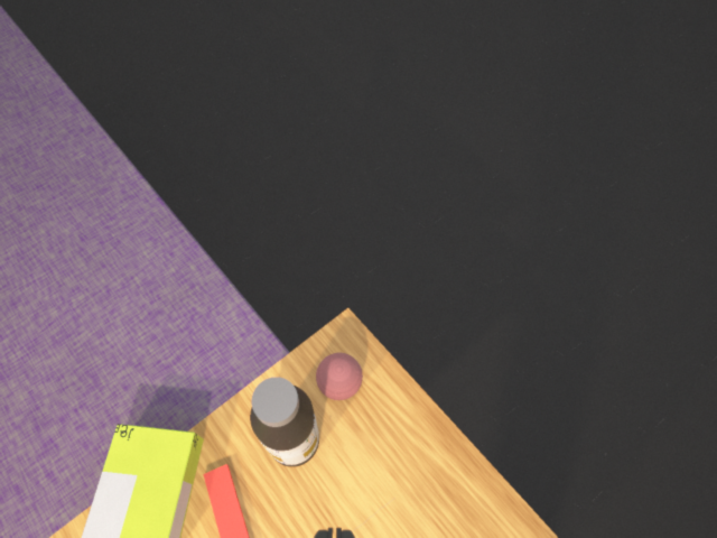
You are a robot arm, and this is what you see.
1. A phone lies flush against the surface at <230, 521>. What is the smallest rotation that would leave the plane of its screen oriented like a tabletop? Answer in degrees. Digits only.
0
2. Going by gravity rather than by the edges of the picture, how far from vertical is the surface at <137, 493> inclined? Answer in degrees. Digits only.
90
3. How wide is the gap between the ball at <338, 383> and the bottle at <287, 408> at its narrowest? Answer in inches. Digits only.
0.8
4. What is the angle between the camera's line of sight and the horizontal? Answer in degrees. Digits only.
62
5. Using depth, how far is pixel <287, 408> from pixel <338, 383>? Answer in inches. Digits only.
4.7
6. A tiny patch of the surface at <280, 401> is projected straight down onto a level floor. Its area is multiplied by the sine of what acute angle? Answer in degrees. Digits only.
90
